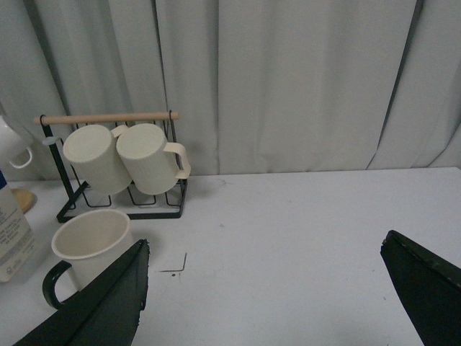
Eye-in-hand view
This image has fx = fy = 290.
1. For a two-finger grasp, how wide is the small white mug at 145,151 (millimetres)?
84
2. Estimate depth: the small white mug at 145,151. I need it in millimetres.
425
